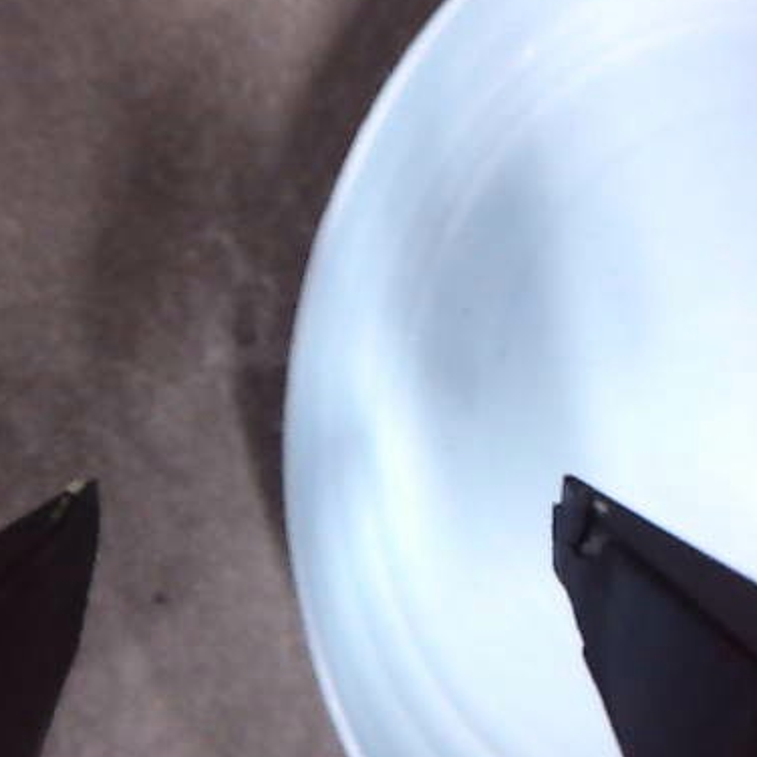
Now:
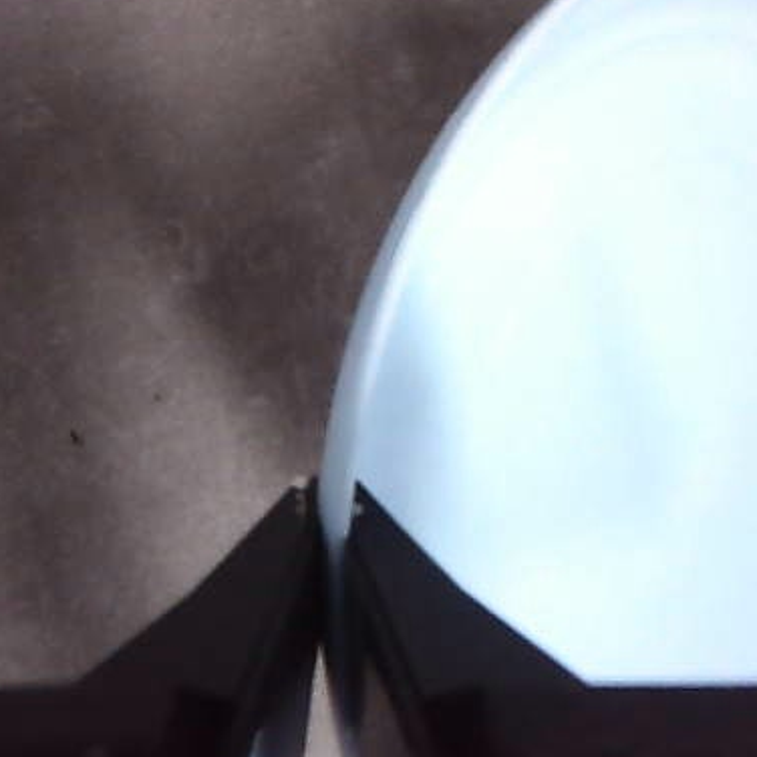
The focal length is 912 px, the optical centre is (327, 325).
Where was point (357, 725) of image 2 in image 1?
on the gripper
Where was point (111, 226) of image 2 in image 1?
[87, 240]
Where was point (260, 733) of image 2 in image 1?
on the gripper
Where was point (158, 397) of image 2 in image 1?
[159, 588]
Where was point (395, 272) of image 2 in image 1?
moved
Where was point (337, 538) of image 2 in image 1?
on the gripper
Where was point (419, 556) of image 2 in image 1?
on the gripper
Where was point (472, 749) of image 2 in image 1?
on the gripper
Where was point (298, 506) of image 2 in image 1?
on the gripper
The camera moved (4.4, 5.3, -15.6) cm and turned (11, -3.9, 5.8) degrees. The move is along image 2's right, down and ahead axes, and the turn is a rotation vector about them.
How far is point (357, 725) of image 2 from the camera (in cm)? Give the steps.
Same point in image 1: it moves with the camera, so can't triangulate
Depth by eye ≈ 10.7 cm
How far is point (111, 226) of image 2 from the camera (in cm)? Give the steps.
Same point in image 1: (87, 240)
Lens distortion: small
With the camera's turn undone = (87, 240) rotated by (-11, 3.9, -5.8) degrees = (153, 437)
Shift in y = 437 - 226 = 211 px
Pixels from centre = 437 - 325 = 112 px
Depth = (focal length * move down - pixels from centre * move ahead) / shift = (912 * 5.3 - 112 * (-15.6)) / 211 = (4833.6 - (-1747.2)) / 211 = 6580.8 / 211 = 31.2 cm
